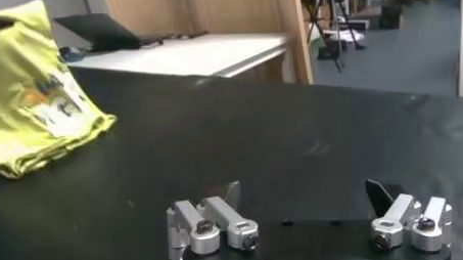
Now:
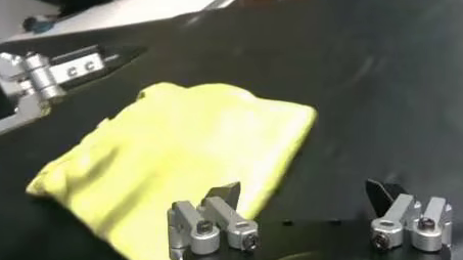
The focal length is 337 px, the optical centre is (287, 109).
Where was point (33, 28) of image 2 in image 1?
[64, 56]
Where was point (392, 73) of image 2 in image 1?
[343, 158]
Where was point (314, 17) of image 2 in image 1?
[299, 102]
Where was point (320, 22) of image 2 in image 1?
[303, 106]
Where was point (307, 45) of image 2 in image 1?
[286, 123]
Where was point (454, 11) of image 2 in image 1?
[406, 121]
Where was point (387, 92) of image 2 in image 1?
[334, 173]
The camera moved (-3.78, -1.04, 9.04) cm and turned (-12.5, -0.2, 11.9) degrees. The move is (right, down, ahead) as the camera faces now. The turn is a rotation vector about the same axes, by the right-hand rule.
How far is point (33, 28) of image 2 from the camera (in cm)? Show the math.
In image 1: (64, 56)
Lens distortion: small
Corrected for the turn = (64, 56) rotated by (12.5, 0.2, -11.9) degrees = (42, 28)
Parallax in x = 42 - 33 = 9 px, too small to triangulate
Estimated depth ~ 142.4 cm
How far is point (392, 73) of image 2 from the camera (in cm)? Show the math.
In image 1: (343, 158)
Lens distortion: small
Corrected for the turn = (343, 158) rotated by (12.5, 0.2, -11.9) degrees = (345, 72)
Parallax in x = 345 - 392 = -47 px
Pixels from centre = 345 - 287 = 58 px
Depth = (focal length * move right - pixels from centre * move ahead) / parallax = (337 * (-3.78) - 58 * 9.04) / (-47) = (-1273.86 - 524.32) / (-47) = -1798.18 / (-47) = 38.3 cm
